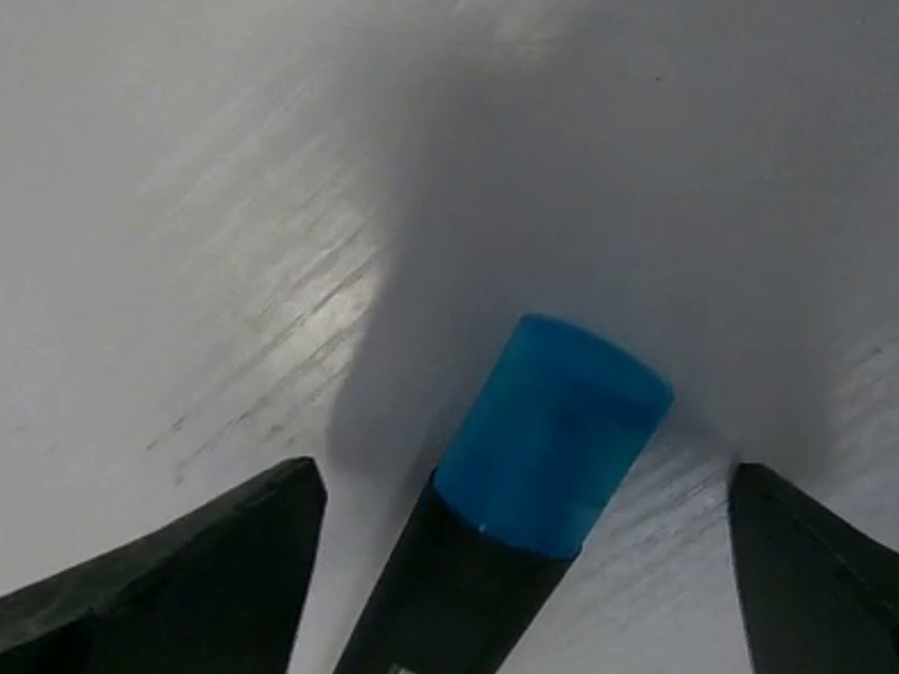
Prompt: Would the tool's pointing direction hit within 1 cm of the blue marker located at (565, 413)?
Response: No

